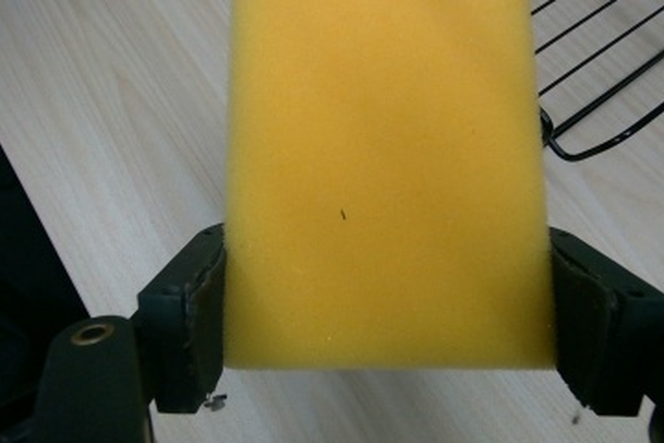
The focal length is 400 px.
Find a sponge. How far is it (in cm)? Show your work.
Pixel: (386, 231)
Opposite edges: (227, 184), (543, 184)
Span in the image = 543 - 227 = 316 px
Physical span ≈ 6.7 cm
Depth = focal length · physical span / span in the image = 400 · 6.7 / 316 = 8.5 cm
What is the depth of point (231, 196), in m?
0.086
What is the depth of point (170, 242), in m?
0.195
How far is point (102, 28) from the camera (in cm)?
23.4
